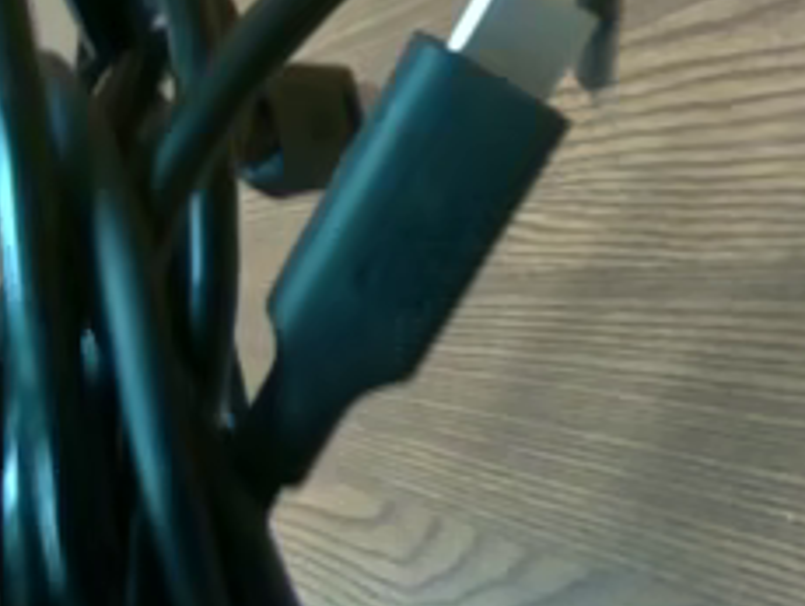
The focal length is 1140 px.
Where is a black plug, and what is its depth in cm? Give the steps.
Position in the image: (439, 173)
Endpoints: (327, 194), (471, 281)
Apparent span = √((471 − 327)² + (281 − 194)²) = 168 px
Real span ≈ 1.1 cm
Distance from the camera = focal length × real span / apparent span = 1140 × 1.1 / 168 = 7.5 cm
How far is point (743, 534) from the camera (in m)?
0.29
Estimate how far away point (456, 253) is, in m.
0.07
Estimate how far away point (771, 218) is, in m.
0.29
